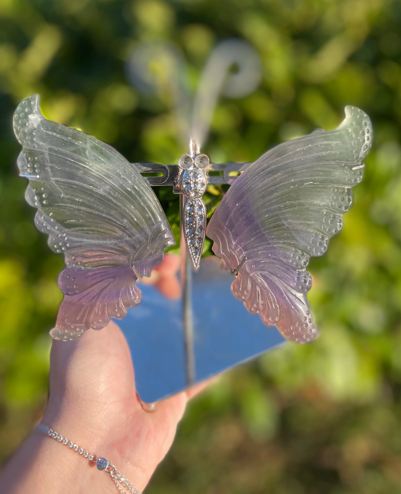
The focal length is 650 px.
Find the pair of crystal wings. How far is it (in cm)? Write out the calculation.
Pixel: (142, 231)
Edge pixels: (36, 219), (340, 219)
Apparent size = 340 − 36 = 304 px
True size ≈ 11.7 cm
Depth = focal length × true size / apparent size = 650 × 11.7 / 304 = 25.0 cm
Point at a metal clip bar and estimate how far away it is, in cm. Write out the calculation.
Pixel: (176, 171)
Edge pixels: (140, 172), (251, 163)
Apparent size = √((251 − 140)² + (172 − 163)²) = 111 px
True size ≈ 4.3 cm
Depth = focal length × true size / apparent size = 650 × 4.3 / 111 = 25.2 cm
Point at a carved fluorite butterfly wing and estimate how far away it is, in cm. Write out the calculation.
Pixel: (89, 219)
Edge pixels: (35, 95), (122, 316)
Apparent size = √((122 − 35)² + (316 − 95)²) = 238 px
True size ≈ 9.1 cm
Depth = focal length × true size / apparent size = 650 × 9.1 / 238 = 24.9 cm
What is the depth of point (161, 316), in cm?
34.4
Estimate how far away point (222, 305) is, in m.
0.355
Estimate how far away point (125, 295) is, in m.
0.255
